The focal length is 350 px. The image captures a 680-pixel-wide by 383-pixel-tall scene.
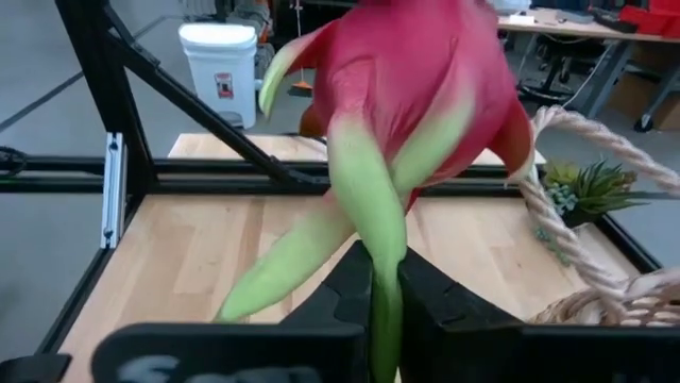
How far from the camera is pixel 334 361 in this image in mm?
35

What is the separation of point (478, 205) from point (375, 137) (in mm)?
508

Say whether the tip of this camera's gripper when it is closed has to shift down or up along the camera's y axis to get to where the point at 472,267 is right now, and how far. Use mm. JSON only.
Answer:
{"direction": "down", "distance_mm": 82}

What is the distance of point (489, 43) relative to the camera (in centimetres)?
11.5

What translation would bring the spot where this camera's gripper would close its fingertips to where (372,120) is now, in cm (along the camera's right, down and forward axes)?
(-0.1, -4.2, 0.1)

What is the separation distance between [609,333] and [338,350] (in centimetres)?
2.7

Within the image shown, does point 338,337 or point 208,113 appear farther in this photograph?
point 208,113

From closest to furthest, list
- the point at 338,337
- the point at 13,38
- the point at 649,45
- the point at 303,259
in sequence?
the point at 338,337, the point at 303,259, the point at 649,45, the point at 13,38

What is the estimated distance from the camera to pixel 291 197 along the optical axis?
544mm

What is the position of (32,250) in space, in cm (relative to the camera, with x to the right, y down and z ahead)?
(-126.3, 23.2, 138.8)

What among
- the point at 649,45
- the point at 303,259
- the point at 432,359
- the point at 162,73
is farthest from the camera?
the point at 649,45

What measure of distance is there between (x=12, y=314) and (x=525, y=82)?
367.6 centimetres

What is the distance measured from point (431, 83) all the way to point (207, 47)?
2.09 m

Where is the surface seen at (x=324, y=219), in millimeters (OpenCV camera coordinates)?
(-5, 8, 108)

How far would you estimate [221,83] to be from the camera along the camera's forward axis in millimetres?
2043

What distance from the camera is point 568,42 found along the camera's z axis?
2.64 metres

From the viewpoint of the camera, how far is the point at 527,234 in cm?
52.4

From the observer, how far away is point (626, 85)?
2851mm

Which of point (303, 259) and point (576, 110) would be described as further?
point (576, 110)

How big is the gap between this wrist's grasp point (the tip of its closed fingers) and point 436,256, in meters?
0.39

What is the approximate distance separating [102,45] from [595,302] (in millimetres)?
508

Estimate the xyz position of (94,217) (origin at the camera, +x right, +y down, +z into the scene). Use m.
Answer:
(-1.131, 0.109, 1.555)

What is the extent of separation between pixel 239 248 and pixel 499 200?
1.407 ft

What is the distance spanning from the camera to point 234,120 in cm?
221.7

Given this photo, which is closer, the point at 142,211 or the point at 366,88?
the point at 366,88

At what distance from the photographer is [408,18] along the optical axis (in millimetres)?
114

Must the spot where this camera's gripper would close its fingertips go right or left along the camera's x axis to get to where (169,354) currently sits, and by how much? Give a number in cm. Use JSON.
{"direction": "left", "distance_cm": 2.8}
